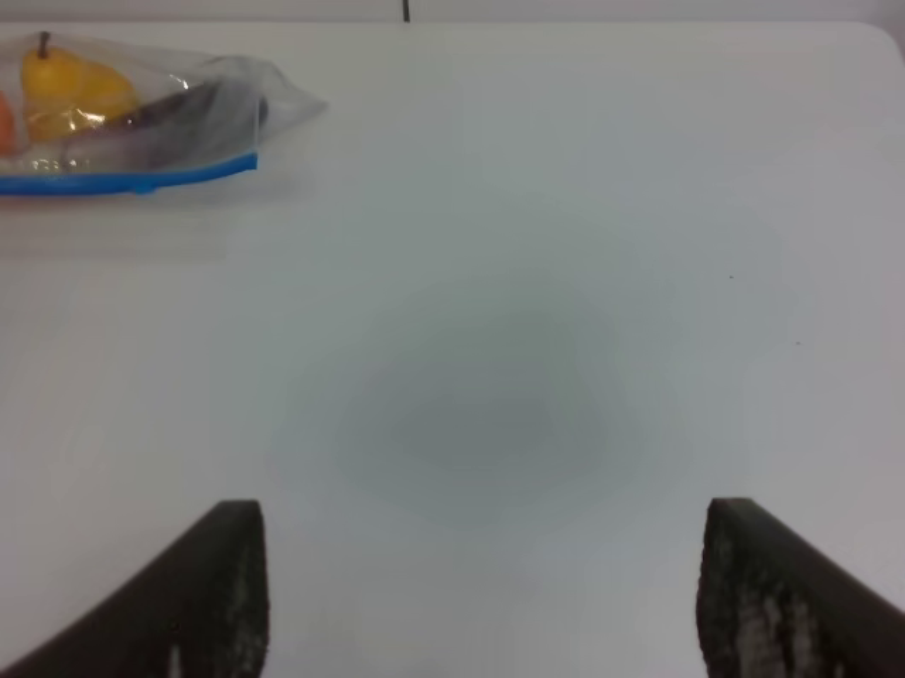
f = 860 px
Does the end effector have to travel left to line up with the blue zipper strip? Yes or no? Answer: yes
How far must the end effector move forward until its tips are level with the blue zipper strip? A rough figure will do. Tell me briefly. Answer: 345 mm ahead.
